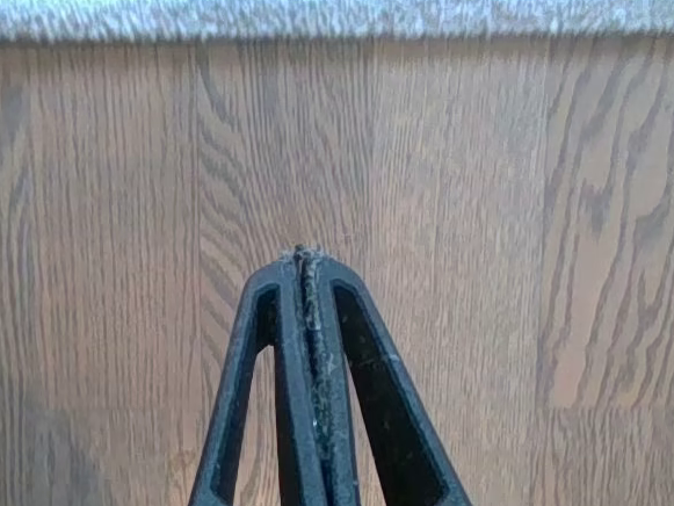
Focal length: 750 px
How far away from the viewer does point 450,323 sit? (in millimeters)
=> Maybe 559 mm.
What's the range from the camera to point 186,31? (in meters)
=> 0.527 m or so.
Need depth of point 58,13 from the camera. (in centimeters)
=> Point 58,13 sits about 51.5 cm away.
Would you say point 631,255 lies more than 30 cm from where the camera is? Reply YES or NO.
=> YES
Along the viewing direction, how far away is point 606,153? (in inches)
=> The depth is 22.3 in.
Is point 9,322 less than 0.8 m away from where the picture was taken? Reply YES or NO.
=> YES
